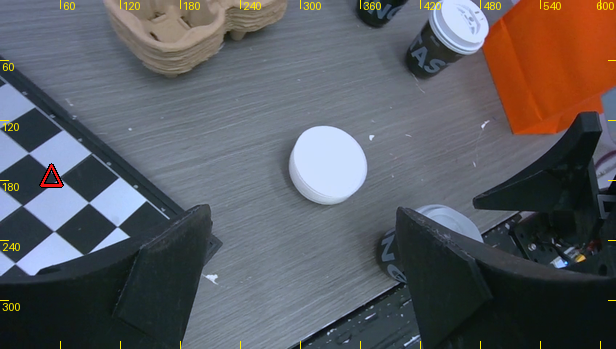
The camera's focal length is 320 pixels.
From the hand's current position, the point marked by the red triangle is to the left.
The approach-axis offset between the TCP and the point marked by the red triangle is 108mm.
